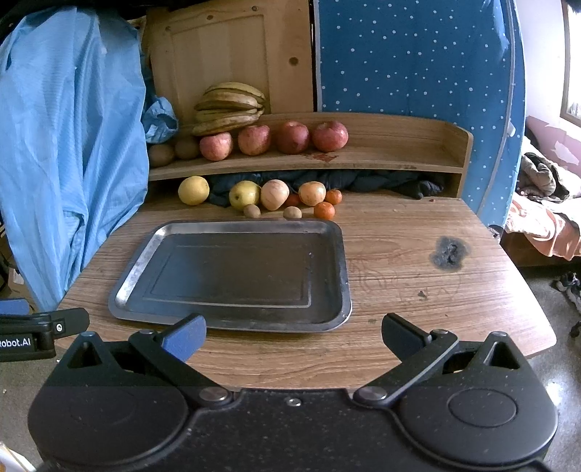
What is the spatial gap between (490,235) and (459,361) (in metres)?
0.422

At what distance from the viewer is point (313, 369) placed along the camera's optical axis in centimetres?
24.1

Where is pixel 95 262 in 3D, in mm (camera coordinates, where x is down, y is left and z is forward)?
(22, 346, 382)

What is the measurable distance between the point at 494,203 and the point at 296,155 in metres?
0.495

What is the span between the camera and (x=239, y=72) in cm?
46.8

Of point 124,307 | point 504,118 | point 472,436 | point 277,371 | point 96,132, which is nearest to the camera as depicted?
point 472,436

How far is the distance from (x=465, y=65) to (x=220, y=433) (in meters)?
0.678

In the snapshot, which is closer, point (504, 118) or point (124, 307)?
point (124, 307)

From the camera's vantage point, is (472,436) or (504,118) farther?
(504,118)

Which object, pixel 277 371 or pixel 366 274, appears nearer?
pixel 277 371

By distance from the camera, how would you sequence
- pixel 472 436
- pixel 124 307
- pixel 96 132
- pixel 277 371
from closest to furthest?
pixel 472 436 → pixel 277 371 → pixel 124 307 → pixel 96 132

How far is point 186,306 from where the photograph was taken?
1.016 feet

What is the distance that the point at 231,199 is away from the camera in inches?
17.52

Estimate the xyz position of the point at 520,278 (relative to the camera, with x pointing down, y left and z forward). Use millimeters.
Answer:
(42, -333, 294)

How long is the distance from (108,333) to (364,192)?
19.32 inches

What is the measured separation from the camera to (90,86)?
1.029ft

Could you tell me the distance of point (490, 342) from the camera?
7.1 cm

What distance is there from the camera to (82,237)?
35.2cm

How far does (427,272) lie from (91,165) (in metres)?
0.567

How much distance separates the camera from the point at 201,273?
0.356 m

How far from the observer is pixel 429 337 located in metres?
0.087

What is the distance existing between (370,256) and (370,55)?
40.6 cm

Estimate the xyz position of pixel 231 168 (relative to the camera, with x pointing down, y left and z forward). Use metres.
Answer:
(-0.152, 0.116, 0.480)
